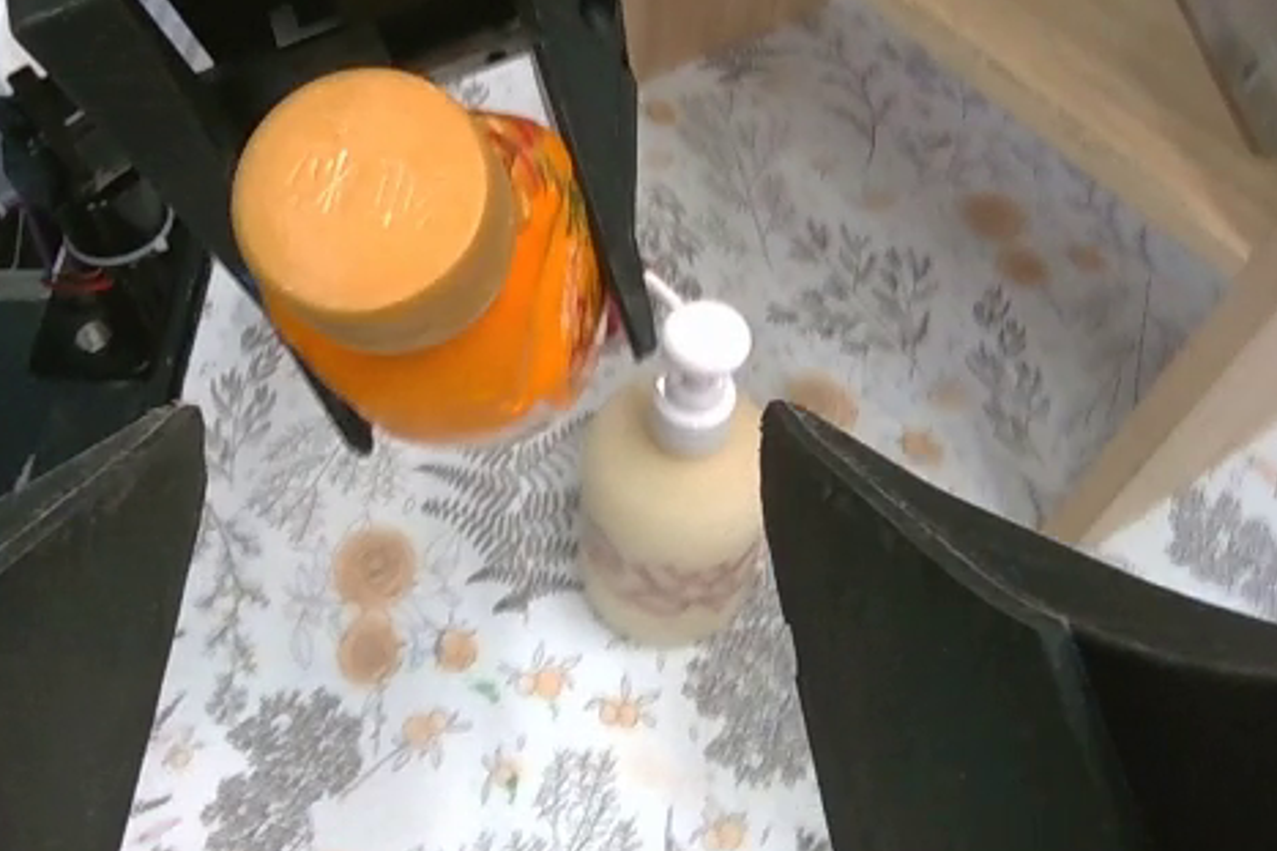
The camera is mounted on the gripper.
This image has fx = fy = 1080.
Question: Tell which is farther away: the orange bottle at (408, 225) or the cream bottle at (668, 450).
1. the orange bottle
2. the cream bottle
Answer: 2.

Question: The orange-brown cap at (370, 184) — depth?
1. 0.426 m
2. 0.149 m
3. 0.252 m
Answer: 2.

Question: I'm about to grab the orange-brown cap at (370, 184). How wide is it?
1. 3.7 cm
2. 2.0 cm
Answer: 1.

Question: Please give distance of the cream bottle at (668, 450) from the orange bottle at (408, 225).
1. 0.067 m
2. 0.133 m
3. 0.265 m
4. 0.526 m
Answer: 3.

